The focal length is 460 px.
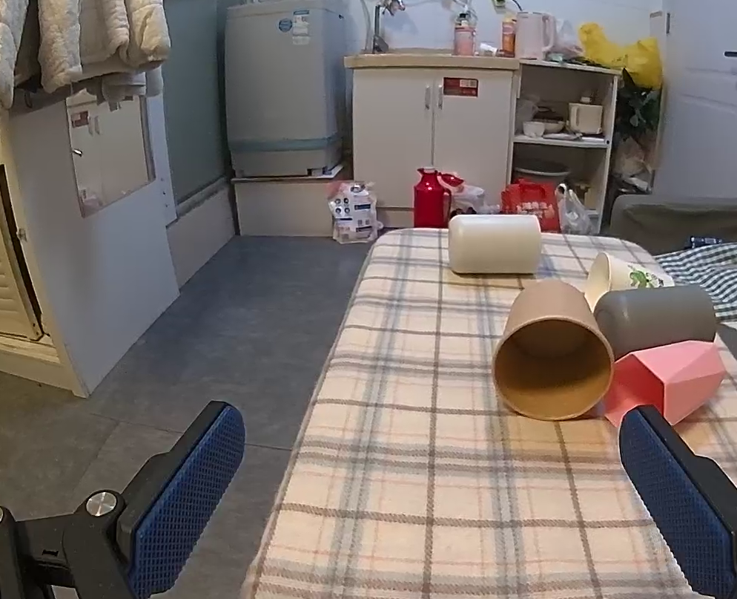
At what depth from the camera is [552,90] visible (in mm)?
1886

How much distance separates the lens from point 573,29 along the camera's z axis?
1.81m

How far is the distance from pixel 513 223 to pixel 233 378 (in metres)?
0.92

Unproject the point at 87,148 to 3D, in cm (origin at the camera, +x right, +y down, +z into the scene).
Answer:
(-78.7, -39.0, 103.0)

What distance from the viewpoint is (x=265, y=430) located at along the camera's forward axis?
1012mm

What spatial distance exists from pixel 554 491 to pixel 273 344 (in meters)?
1.14

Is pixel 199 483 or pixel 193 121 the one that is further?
pixel 193 121

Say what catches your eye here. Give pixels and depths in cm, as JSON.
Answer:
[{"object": "brown cup", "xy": [556, 352], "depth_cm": 34.2}]

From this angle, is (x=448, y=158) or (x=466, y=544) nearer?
(x=466, y=544)

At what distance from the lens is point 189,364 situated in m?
1.24

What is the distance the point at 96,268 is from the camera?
1125 millimetres

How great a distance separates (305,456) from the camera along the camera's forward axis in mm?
297

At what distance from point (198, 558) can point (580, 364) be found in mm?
749

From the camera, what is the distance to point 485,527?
0.24 m

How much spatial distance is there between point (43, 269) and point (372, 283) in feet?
3.00

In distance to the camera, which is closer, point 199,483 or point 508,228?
point 199,483

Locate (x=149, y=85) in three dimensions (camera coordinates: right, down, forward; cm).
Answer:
(-68.9, -62.7, 116.5)

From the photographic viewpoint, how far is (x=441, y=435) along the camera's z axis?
308 millimetres
